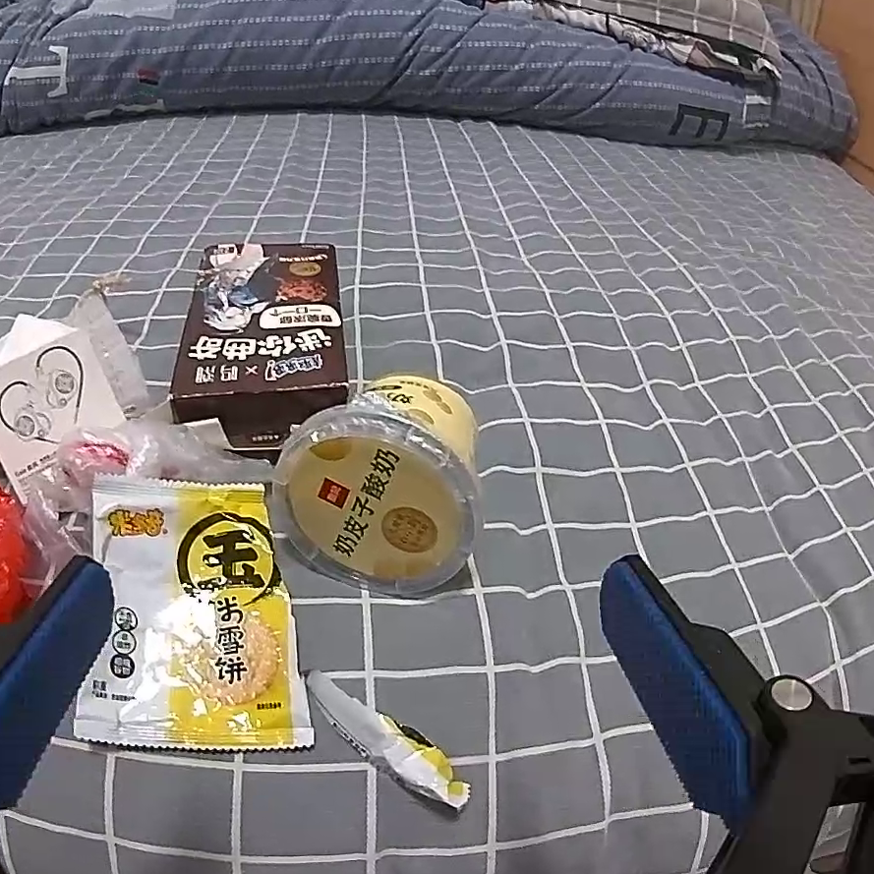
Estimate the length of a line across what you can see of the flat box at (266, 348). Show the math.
True span ≈ 9.3 cm
Endpoints: (180, 343), (346, 354)
Span in pixels = √((346 − 180)² + (354 − 343)²) = 166 px
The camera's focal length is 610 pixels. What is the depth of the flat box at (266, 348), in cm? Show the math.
Distance = focal length × true span / span in pixels = 610 × 9.3 / 166 = 34.2 cm
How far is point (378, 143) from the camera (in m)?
0.771
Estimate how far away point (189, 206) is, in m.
0.594
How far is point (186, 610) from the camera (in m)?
0.226
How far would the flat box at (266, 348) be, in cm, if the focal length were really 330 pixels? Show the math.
Distance = focal length × true span / span in pixels = 330 × 9.3 / 166 = 18.5 cm
